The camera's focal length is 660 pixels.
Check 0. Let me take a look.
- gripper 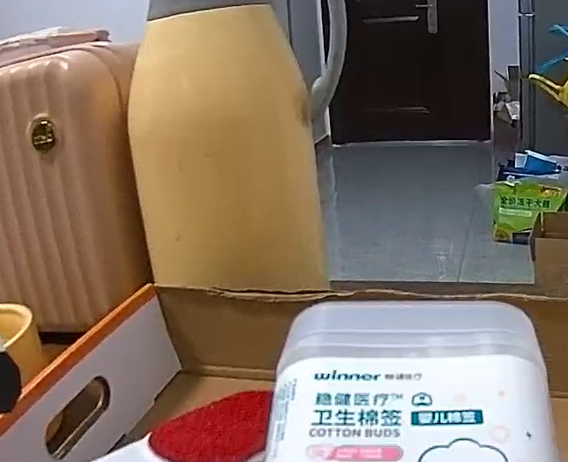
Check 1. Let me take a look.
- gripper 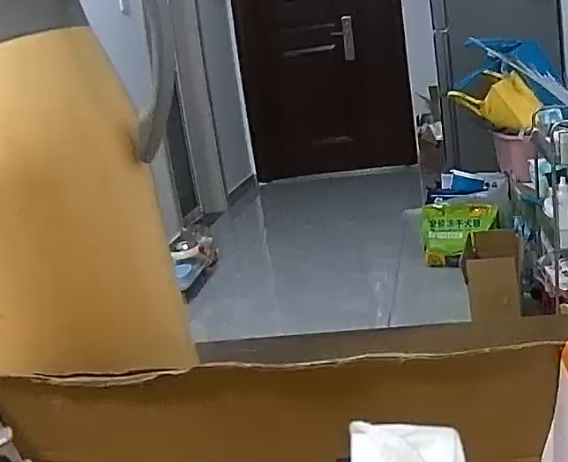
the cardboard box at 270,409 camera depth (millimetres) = 308
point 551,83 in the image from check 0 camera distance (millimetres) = 2548
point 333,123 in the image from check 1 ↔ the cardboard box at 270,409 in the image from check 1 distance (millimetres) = 4253
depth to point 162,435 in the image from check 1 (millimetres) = 329
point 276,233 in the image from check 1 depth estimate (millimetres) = 3579
